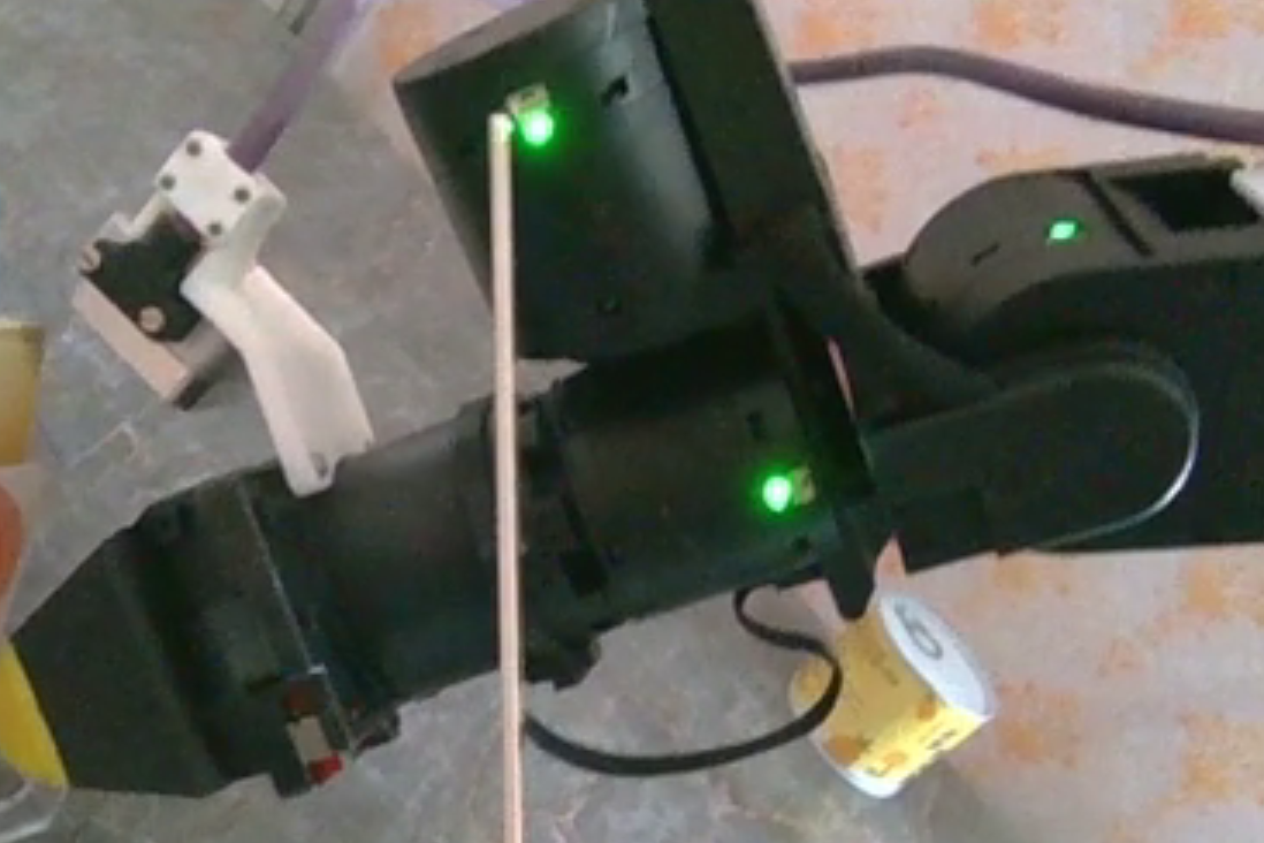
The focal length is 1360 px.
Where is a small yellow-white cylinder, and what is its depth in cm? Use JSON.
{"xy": [899, 692], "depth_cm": 61.3}
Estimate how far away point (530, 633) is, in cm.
27.6
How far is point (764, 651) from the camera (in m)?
0.674
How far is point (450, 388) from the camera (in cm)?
64.9
